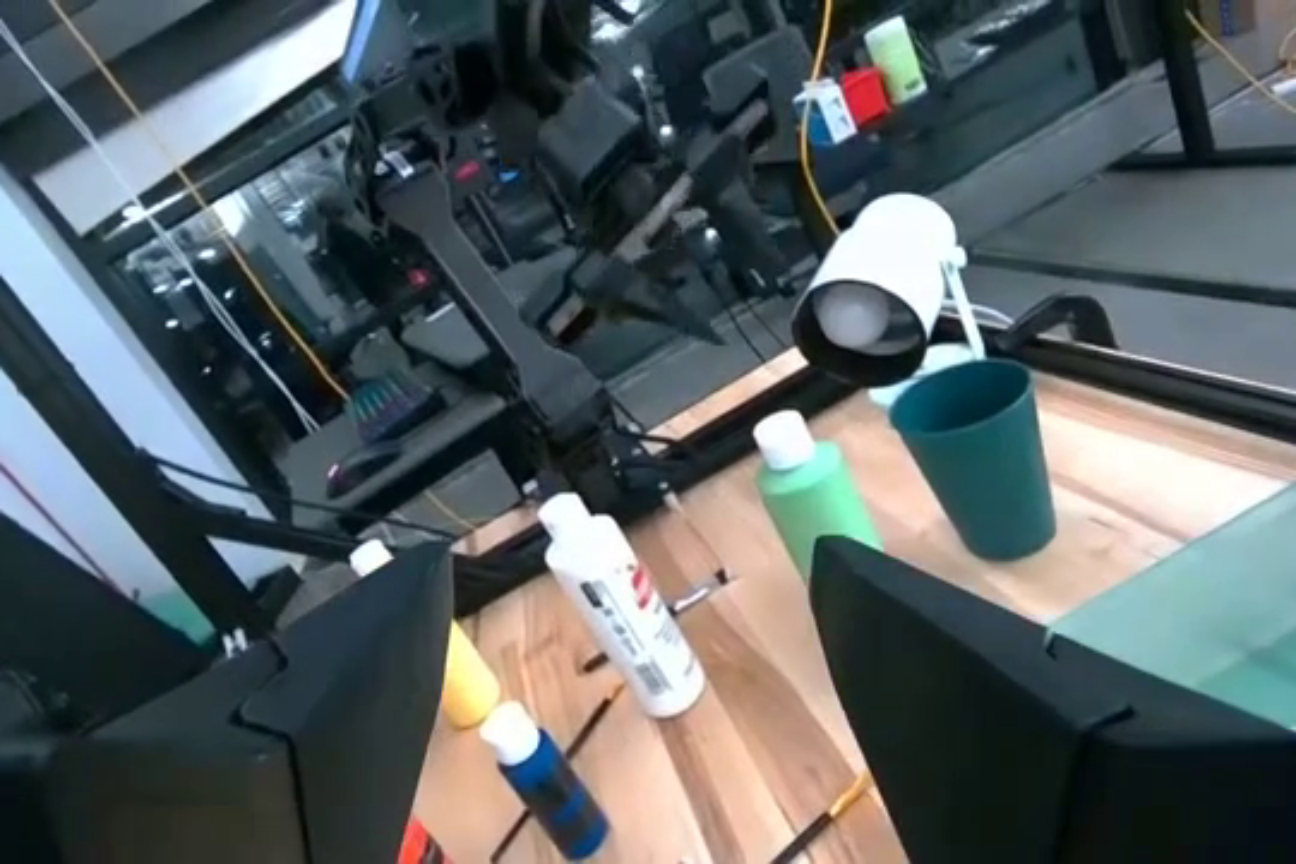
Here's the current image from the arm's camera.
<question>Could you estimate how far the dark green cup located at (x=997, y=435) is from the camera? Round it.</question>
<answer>43 cm</answer>
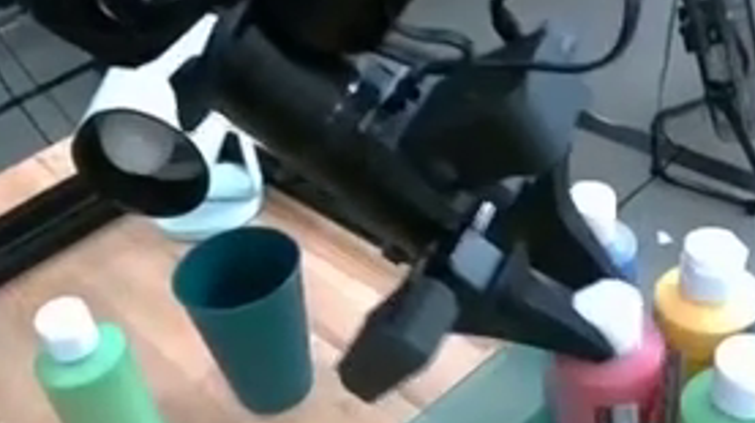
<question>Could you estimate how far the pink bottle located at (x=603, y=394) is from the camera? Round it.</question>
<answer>40 cm</answer>
